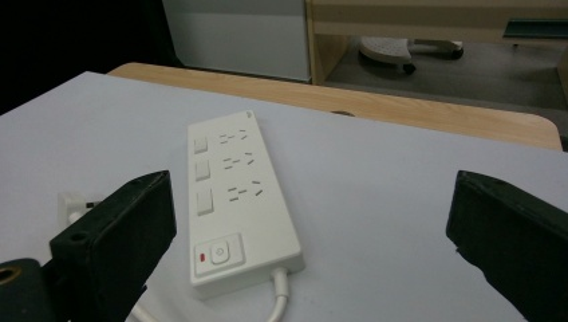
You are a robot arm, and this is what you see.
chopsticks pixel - Not found.
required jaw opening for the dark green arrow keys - Not visible.
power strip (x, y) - [233, 201]
